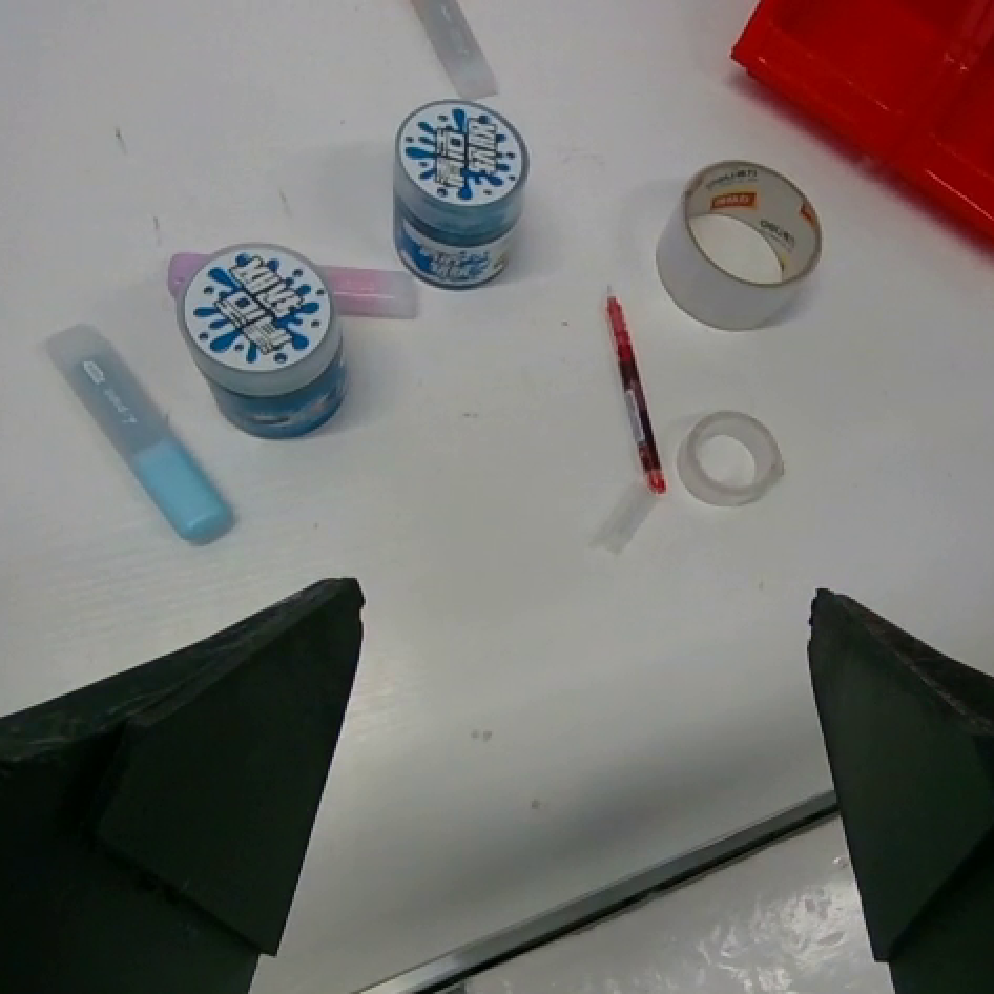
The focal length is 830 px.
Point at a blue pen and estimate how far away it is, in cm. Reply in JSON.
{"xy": [83, 356], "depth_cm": 37.6}
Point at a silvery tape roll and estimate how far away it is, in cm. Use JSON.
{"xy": [742, 190], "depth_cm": 48.3}
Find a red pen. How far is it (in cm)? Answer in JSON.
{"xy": [639, 415], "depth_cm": 44.5}
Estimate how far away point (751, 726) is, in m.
0.417
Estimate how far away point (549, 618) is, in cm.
40.7
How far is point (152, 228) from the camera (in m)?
0.414
